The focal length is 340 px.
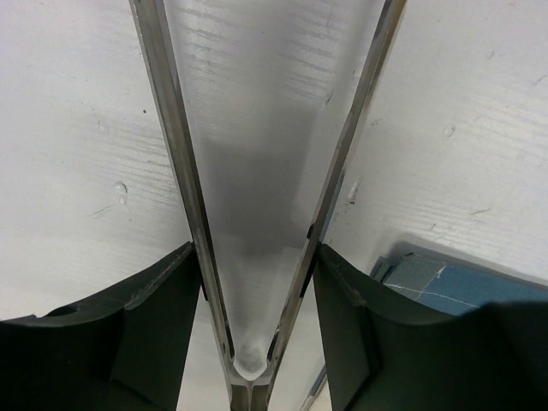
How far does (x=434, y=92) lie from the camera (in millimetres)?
124

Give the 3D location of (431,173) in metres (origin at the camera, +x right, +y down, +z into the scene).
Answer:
(0.067, -0.016, 0.138)

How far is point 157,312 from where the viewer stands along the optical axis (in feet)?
0.311

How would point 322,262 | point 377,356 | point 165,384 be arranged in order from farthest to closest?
point 322,262
point 165,384
point 377,356

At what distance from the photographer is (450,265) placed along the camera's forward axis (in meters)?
0.153

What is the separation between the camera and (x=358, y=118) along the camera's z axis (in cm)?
12.8

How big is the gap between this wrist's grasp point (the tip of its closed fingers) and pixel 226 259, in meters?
0.016

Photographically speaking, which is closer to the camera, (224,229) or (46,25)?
(46,25)

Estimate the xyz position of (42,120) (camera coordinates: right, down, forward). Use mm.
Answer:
(-86, -34, 124)

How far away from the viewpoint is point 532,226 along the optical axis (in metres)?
0.151

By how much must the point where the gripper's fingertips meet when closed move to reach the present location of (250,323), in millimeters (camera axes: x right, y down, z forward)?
(-5, 41, 23)

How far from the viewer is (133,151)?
13.1 cm

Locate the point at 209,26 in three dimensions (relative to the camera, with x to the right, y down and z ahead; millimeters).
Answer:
(-21, -62, 112)

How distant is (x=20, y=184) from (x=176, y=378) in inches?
3.94

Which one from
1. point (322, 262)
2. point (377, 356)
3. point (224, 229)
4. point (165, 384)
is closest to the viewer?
point (377, 356)

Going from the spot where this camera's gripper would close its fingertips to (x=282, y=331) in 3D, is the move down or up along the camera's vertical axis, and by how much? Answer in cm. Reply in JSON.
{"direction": "down", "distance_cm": 4.5}

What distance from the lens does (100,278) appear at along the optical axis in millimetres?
157

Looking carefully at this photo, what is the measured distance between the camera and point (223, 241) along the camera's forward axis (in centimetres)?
15.0

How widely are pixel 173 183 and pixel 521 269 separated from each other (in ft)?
0.554

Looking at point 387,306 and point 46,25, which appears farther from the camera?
point 46,25

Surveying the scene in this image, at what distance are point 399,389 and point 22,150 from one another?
149 mm

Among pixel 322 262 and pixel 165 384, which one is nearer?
pixel 165 384

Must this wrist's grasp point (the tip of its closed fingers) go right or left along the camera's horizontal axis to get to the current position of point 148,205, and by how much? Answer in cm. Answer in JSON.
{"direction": "left", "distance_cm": 4.6}

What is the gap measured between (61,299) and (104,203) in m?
0.061

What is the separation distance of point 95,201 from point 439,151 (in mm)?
143

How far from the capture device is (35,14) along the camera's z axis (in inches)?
4.30

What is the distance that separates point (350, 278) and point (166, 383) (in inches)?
2.56
